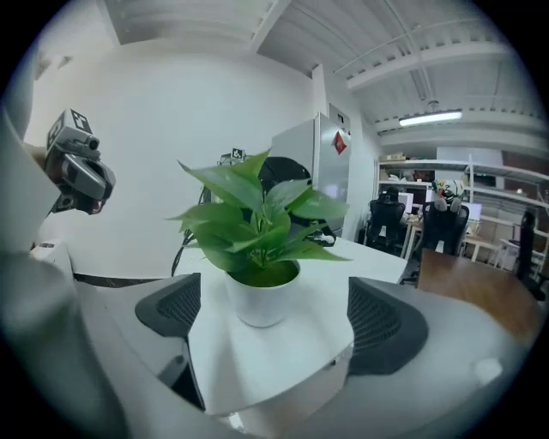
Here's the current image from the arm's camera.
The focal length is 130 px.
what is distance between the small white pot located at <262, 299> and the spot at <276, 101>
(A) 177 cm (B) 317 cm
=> A
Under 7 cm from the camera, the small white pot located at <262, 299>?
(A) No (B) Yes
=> A
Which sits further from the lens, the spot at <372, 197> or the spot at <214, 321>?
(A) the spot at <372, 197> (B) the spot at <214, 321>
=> A
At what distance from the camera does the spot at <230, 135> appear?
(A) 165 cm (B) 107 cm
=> B
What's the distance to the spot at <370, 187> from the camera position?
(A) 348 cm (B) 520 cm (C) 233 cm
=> C
